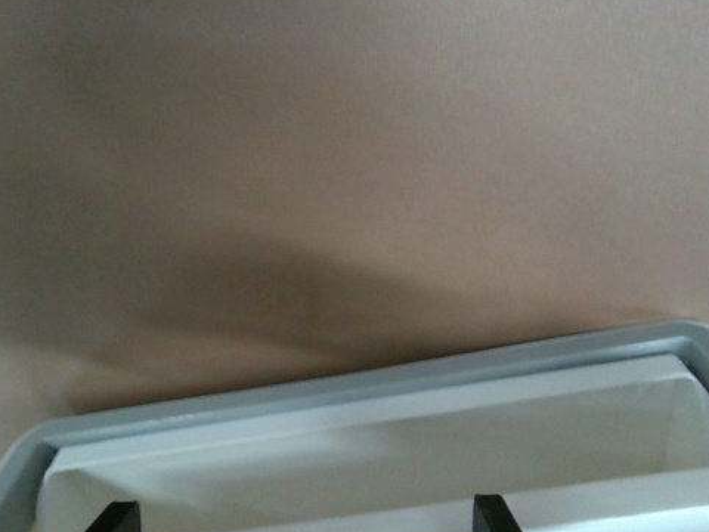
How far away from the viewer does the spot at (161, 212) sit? 20 cm
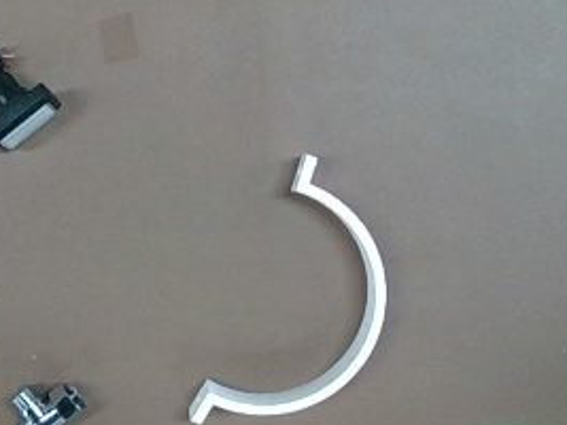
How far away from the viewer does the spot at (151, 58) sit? 55 cm
